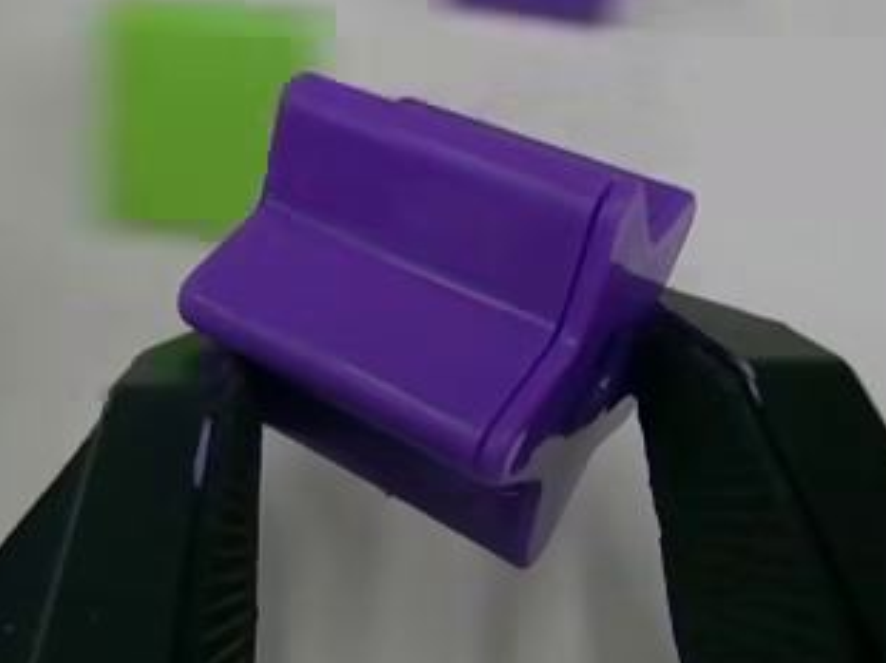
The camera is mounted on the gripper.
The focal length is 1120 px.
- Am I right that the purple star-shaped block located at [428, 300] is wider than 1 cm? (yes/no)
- Yes.
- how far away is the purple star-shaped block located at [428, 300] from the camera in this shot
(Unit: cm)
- 8.5 cm.
